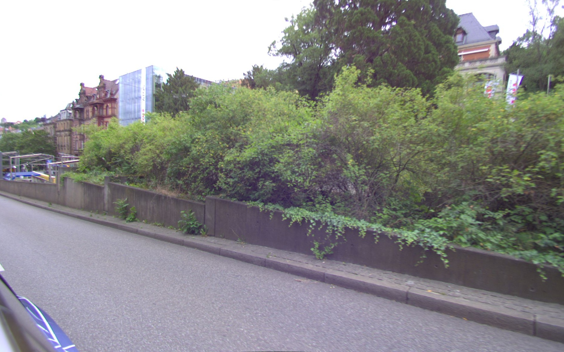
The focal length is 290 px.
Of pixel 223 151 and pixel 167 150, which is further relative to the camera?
pixel 167 150

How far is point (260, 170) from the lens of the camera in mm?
6386

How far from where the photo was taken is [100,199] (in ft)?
36.1

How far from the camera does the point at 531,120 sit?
4267 mm

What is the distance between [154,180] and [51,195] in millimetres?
10626

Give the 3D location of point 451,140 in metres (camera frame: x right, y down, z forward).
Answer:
(3.19, -0.60, 5.35)

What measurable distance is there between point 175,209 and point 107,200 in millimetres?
4638

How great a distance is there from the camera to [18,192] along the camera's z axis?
22033 millimetres

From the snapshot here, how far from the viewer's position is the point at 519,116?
15.3 ft

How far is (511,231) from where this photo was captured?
12.1 feet

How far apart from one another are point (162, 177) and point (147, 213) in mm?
1578

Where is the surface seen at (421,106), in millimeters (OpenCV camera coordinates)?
(2673, -1246, 5437)

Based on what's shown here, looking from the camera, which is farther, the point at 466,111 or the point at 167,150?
the point at 167,150

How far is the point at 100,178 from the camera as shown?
11.4 metres

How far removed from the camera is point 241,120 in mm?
7747

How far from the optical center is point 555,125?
3633 mm

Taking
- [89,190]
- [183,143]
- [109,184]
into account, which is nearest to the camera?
[183,143]

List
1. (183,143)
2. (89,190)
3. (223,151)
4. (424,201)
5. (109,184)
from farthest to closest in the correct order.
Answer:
1. (89,190)
2. (109,184)
3. (183,143)
4. (223,151)
5. (424,201)

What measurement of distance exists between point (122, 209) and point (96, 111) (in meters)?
68.2

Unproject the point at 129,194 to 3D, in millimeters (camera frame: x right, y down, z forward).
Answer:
(-4760, 626, 9436)

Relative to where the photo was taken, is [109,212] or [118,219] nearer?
[118,219]

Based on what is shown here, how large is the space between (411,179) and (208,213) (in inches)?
174

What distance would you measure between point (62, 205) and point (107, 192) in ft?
19.5
